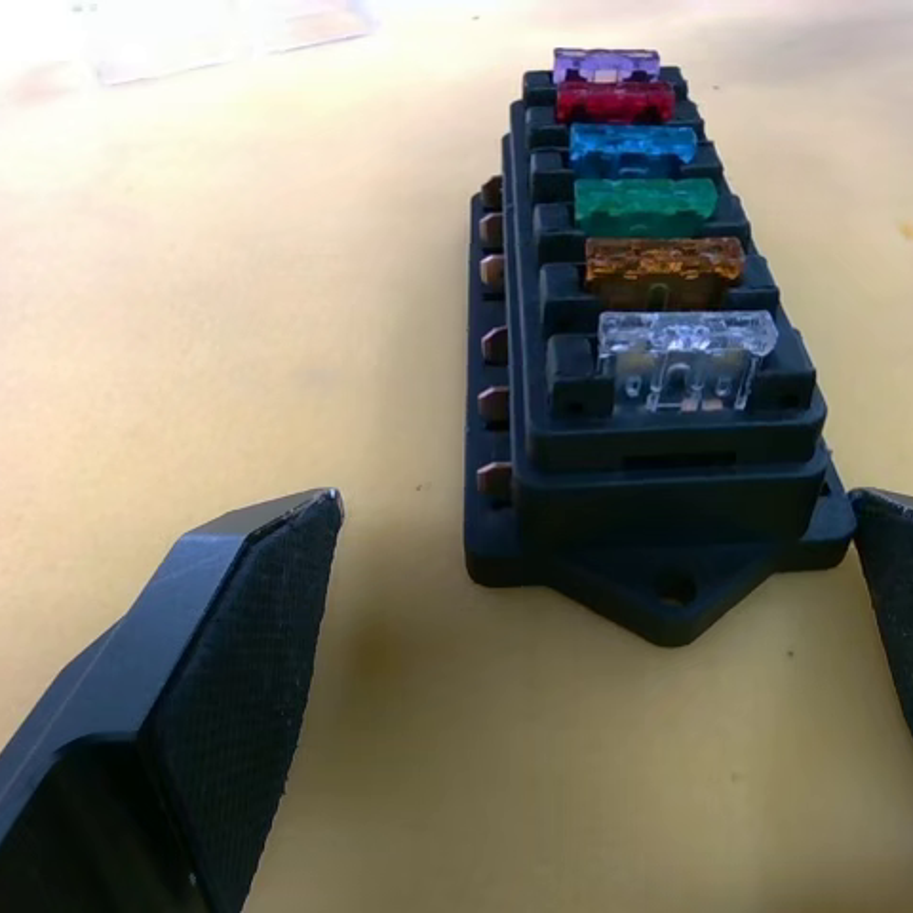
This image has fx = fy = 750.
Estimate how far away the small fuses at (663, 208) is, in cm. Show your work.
True size ~ 2.1 cm
Opposite edges: (575, 208), (716, 208)
Size in pixels = 716 - 575 = 141 px
Depth = focal length * true size / size in pixels = 750 * 2.1 / 141 = 11.2 cm
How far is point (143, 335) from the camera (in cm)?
14.9
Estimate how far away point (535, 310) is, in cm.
10.7
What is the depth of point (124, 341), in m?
0.148
